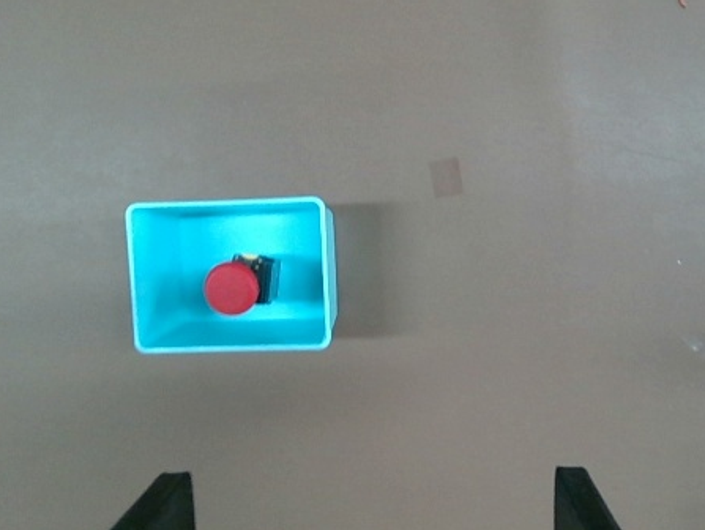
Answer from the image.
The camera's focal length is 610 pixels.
Question: How far is the cyan box near (152, 281) from where the picture was taken, in cm? Leave out the unit.
Answer: 48.0

Question: How far would I have to move to get from the cyan box near (152, 281) to the point at (612, 462) in a straight line, in cm? Leave out the unit.
Answer: 39.8

Question: how far the point at (464, 253) from the point at (625, 234)
(in cm) Leave out the unit.
Answer: 13.1

Question: From this vantage point, how far off is the point at (494, 38), in cm? Leave out the unit.
Answer: 47.1

Question: Relative to the camera, is the point at (41, 508) farther off than the point at (571, 347)?
Answer: Yes.

